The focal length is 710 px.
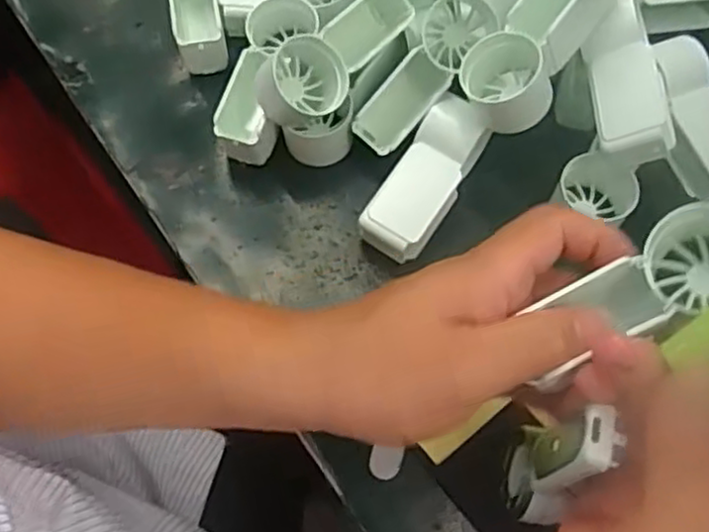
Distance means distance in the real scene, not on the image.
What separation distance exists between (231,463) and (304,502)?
5.6cm

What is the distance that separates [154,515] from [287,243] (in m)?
0.160

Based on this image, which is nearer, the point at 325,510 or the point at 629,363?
the point at 629,363

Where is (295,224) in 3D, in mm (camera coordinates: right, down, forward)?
(-32, -23, 387)

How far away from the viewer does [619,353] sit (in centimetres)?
22.6

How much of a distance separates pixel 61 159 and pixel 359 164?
474 mm

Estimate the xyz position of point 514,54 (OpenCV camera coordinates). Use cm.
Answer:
(8.2, -10.8, 36.1)

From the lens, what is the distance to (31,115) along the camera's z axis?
73.0 cm

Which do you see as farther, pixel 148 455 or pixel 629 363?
pixel 148 455

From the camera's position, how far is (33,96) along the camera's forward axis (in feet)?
2.368

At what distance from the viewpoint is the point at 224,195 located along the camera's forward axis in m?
0.394

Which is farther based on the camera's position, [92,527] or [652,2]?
[652,2]

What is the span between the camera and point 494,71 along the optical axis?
0.367 meters

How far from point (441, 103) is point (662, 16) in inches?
6.53

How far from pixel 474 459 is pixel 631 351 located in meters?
0.148

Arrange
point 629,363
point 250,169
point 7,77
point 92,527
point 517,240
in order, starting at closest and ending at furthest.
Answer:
point 629,363 < point 517,240 < point 92,527 < point 250,169 < point 7,77

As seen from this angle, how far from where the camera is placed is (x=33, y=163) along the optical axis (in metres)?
0.755

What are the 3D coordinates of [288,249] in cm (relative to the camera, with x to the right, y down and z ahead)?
(-3.5, -0.9, 38.1)

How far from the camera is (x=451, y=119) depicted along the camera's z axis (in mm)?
374

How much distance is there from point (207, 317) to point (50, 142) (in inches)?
21.67

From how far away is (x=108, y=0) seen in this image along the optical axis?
46.9 centimetres

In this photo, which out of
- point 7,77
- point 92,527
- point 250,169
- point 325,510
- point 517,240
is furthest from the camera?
point 7,77

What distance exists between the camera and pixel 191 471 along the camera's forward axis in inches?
18.61
